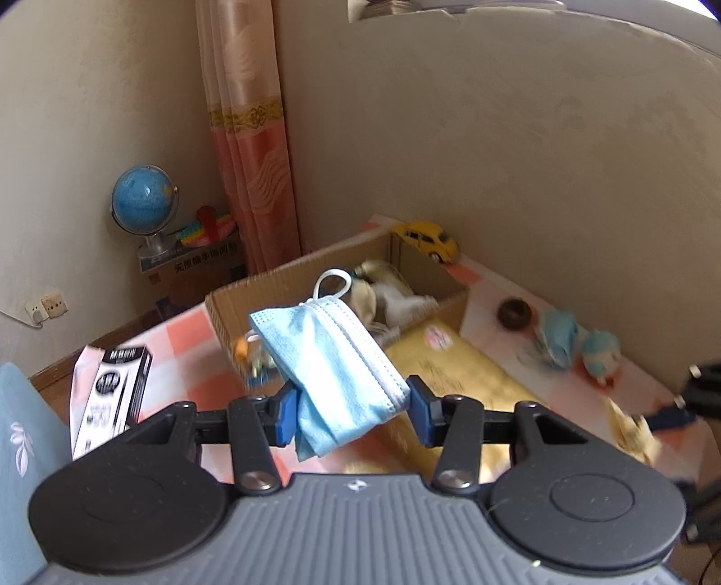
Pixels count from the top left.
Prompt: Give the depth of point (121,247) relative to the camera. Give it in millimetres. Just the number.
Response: 947

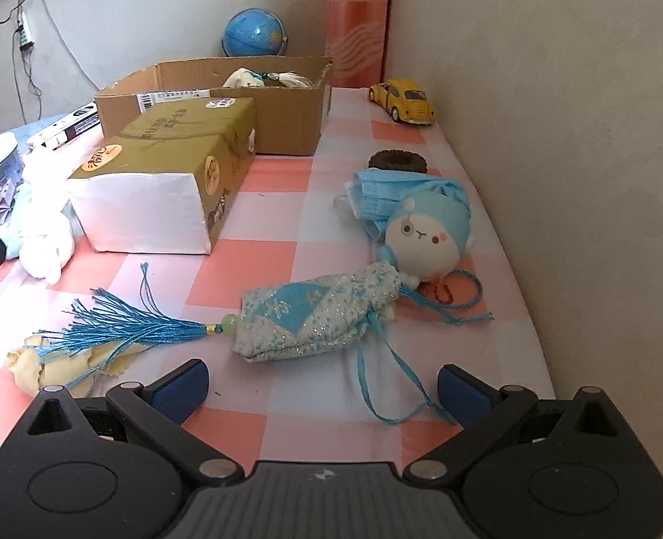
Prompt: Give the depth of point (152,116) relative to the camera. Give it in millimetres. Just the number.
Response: 229

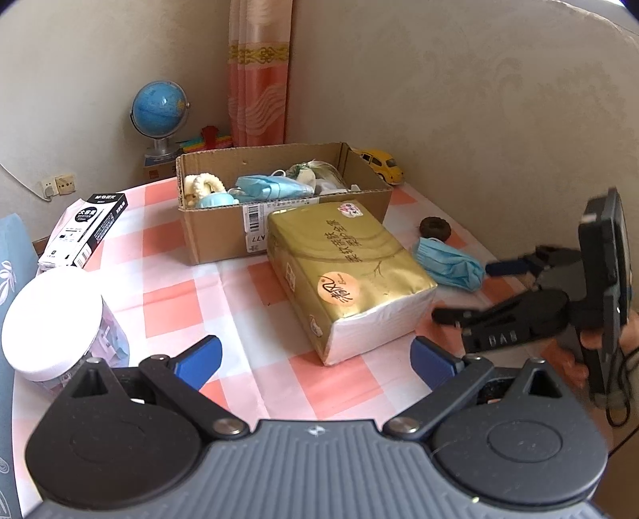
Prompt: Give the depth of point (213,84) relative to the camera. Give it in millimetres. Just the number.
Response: 980

